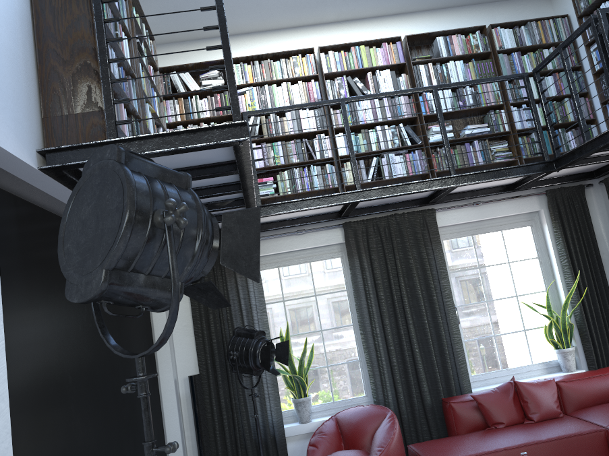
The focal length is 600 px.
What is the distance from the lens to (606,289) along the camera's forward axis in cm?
587

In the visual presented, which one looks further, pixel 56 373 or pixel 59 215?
pixel 59 215

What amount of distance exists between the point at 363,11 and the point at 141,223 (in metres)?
5.35

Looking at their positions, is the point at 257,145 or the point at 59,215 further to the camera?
the point at 257,145

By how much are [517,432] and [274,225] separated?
2.77 meters

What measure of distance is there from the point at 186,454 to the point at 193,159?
335 cm

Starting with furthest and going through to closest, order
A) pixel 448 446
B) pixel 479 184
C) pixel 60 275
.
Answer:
1. pixel 479 184
2. pixel 448 446
3. pixel 60 275

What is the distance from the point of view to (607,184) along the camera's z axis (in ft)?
19.2

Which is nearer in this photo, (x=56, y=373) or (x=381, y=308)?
(x=56, y=373)

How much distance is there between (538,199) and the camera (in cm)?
609

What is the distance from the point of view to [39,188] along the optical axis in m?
2.97

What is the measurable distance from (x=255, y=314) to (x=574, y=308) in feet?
10.1

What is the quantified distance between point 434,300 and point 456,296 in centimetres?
43

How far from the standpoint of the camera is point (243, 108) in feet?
18.9

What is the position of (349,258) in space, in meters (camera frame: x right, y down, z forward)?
(0.44, 0.30, 5.82)

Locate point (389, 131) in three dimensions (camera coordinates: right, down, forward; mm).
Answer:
(834, -953, 5817)

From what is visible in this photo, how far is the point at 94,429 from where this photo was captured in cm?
333

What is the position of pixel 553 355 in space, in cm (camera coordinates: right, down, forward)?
(247, 127, 601)

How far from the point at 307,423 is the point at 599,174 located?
12.5ft

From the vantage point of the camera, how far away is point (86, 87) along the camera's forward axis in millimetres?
2809

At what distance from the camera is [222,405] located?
5494 mm

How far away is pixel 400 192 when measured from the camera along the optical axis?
199 inches

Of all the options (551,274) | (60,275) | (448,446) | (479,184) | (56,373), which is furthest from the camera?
(551,274)
